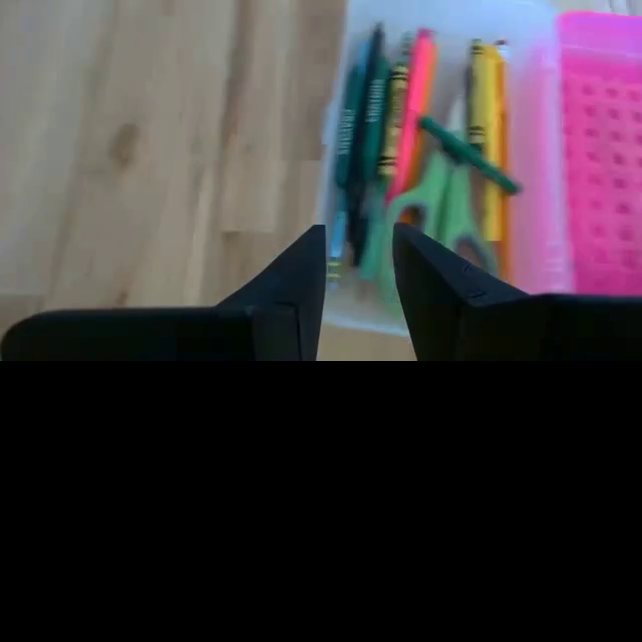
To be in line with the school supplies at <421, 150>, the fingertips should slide five centimetres right.
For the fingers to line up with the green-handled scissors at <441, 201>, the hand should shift six centimetres right.
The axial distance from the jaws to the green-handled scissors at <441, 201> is nine centimetres.
